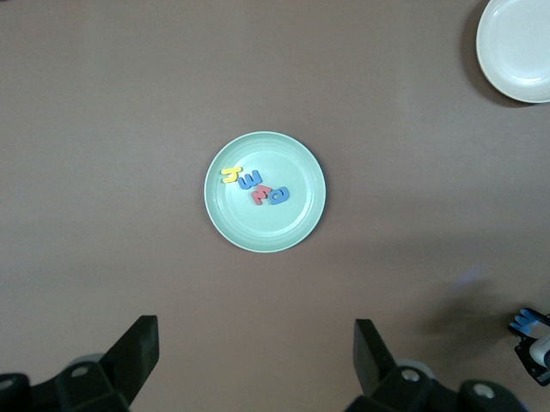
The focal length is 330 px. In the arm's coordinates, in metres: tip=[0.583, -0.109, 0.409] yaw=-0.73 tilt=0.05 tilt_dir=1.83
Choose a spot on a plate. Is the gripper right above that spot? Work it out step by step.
Plate: at (271, 225)
Spot straight below the gripper: (281, 231)
Error right in the image: about -0.016 m
Error up in the image: about 0.010 m
Image right, in the arm's axes = (cos(yaw), sin(yaw)) = (cos(-0.73), sin(-0.73)) = (0.745, -0.667)
Image up, in the arm's axes = (-sin(yaw), cos(yaw)) = (0.667, 0.745)
Move = error right * image right + error up * image up = -0.016 * (0.745, -0.667) + 0.010 * (0.667, 0.745) = (-0.005, 0.018) m
Target = tip + move = (0.583, -0.109) + (-0.005, 0.018) = (0.578, -0.091) m
Distance to move = sqrt((-0.005)^2 + 0.018^2) = 0.019 m
Lined up (within 0.02 m)? 0.019 < 0.02, so yes
